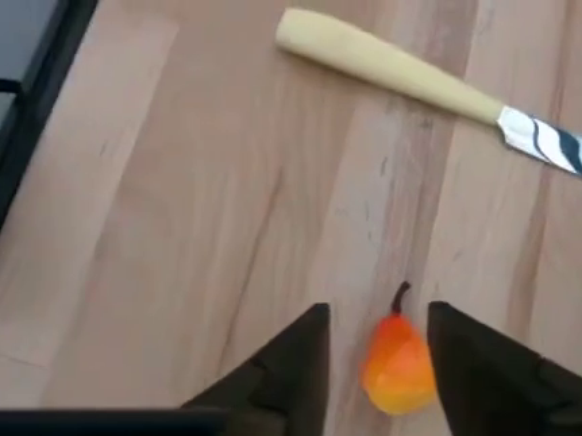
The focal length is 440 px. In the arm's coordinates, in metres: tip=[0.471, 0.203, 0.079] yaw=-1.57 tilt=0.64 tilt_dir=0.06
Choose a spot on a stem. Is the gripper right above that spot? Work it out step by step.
Stem: at (404, 285)
Where the gripper would land: (370, 338)
Error right in the picture ~ 0.015 m
Error up in the picture ~ 0.023 m
Picture right, in the arm's axes = (cos(yaw), sin(yaw)) = (cos(-1.57), sin(-1.57)) = (0.001, -1.000)
Picture up, in the arm's axes = (-sin(yaw), cos(yaw)) = (1.000, 0.001)
Move = error right * picture right + error up * picture up = 0.015 * (0.001, -1.000) + 0.023 * (1.000, 0.001) = (0.023, -0.015) m
New position = tip + move = (0.471, 0.203) + (0.023, -0.015) = (0.494, 0.188) m
Length of the move = sqrt(0.023**2 + (-0.015)**2) = 0.027 m
Lined up (within 0.02 m)? 0.027 >= 0.02, so no
